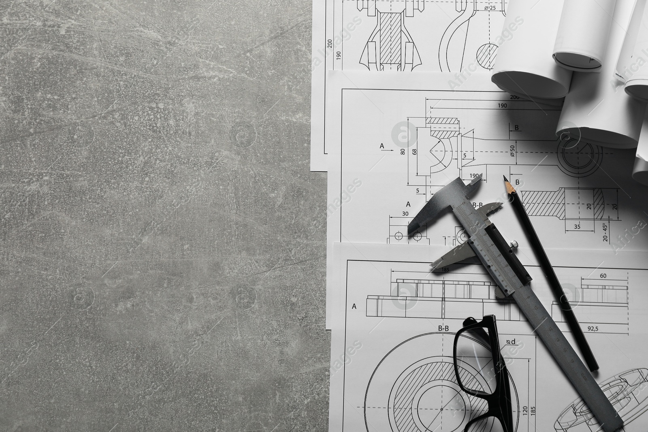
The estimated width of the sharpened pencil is 7 millimetres.
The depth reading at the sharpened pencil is 395 millimetres.
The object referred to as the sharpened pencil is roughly 173 millimetres long.
